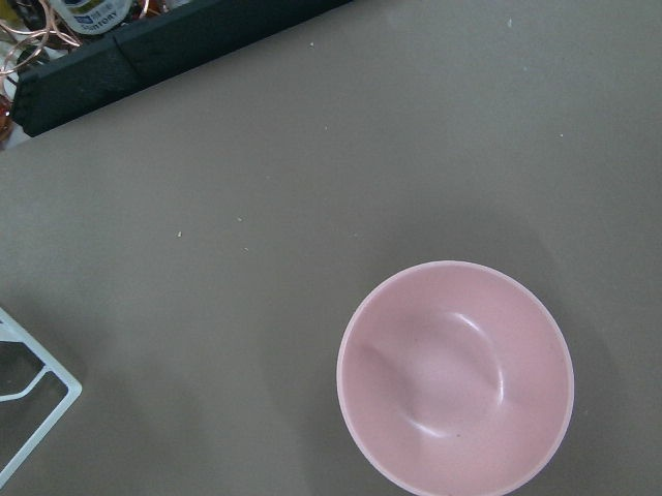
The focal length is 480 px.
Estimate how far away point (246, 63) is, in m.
0.40
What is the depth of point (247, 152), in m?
0.38
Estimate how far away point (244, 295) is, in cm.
35.2
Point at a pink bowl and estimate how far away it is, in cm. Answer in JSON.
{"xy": [456, 381], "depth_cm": 33.3}
